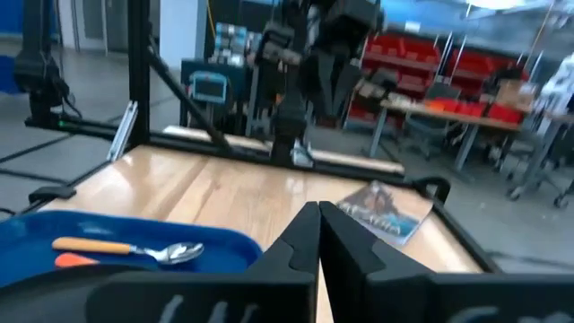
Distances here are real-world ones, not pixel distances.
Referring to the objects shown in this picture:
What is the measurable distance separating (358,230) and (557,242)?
328.6 cm

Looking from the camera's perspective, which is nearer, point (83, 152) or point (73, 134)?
point (73, 134)

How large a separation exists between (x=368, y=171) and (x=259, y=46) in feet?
1.743

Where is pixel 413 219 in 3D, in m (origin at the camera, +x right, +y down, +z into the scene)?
(0.253, 0.112, 0.588)

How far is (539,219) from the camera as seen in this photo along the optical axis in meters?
2.763

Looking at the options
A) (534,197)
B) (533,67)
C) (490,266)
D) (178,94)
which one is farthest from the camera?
(533,67)

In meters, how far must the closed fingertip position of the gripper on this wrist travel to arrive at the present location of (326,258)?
0.023

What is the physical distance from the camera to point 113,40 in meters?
4.514

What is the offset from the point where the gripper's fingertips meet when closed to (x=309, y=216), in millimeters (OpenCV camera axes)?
(-4, -2, -19)

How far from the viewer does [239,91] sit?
8.902ft

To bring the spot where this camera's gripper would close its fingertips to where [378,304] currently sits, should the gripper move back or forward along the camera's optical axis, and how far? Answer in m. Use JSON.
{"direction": "back", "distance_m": 0.057}

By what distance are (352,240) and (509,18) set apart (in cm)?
534.7

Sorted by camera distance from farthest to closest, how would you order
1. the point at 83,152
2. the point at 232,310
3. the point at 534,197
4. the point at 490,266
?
the point at 534,197, the point at 83,152, the point at 490,266, the point at 232,310

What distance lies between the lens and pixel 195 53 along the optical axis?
460.9 centimetres

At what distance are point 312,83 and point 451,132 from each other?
3918mm

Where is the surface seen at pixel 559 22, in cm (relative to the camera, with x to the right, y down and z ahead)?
(358.3, -185.9, 382.9)

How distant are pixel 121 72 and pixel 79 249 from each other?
512.6cm

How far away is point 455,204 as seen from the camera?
2774mm

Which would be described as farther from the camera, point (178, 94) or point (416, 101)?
point (416, 101)

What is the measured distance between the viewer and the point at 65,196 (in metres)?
0.470

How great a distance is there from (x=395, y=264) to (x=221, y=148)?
2.263 ft

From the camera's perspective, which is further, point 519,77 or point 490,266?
point 519,77

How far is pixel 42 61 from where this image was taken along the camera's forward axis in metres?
0.644

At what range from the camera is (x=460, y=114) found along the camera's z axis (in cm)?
315.1

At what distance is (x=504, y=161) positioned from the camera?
3.964 metres

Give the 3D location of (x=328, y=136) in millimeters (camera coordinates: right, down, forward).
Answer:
(553, -363, 3955)

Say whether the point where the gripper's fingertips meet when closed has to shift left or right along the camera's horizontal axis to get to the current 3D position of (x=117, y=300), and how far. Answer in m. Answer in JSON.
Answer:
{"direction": "left", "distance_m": 0.032}
